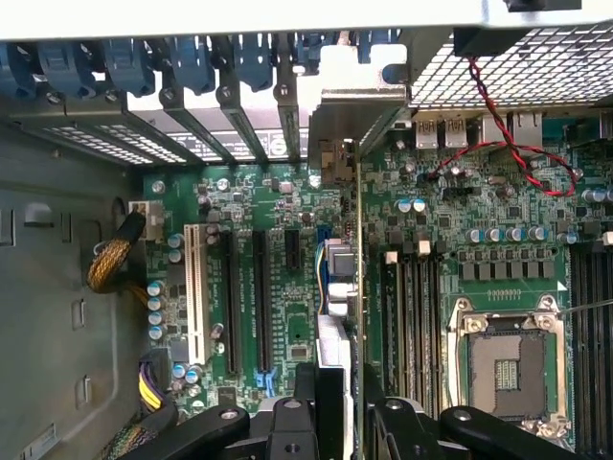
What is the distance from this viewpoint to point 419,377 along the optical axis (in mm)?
242

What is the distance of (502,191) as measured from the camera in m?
0.237

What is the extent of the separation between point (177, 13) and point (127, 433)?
175mm

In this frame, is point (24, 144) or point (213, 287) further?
point (213, 287)

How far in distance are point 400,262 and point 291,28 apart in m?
0.169

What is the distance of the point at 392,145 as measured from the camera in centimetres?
24.3

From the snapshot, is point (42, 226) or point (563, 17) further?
point (42, 226)

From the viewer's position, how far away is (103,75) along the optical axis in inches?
5.21

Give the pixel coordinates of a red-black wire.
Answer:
[518,160]

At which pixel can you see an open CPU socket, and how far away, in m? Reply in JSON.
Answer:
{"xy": [505, 359], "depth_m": 0.243}

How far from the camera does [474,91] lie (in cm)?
18.5

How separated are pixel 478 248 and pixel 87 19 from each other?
234mm

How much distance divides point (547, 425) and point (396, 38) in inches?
10.06

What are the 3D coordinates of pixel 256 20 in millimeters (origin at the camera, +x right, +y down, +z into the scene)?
(-12, -53, 92)

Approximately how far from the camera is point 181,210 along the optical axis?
24.4 centimetres

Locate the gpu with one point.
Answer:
(337, 278)

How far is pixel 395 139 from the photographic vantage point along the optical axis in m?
0.240

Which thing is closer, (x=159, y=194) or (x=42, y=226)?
(x=42, y=226)

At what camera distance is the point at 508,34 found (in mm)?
99

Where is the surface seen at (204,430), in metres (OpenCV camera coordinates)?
(-0.023, 0.045, 0.086)
